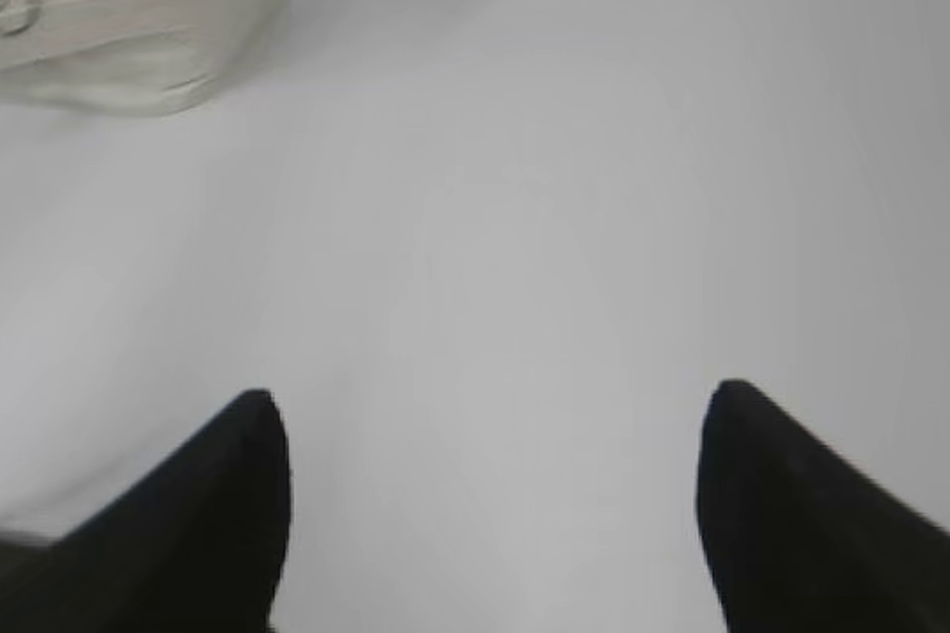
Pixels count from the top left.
Q: Along the tool's pointing axis, how far past the tip is the bag seen at x=66, y=29?
A. 20.6 in
B. 4.8 in
C. 12.7 in
D. 7.8 in
A: C.
Q: What's the vertical misalignment between the gripper heading and the bag seen at x=66, y=29, seen in the wrist cam?
A: up: 0.4 in
Q: how far is the bag seen at x=66, y=29 off the gripper centerline, left or right?
A. right: 7.6 in
B. left: 7.6 in
A: B.
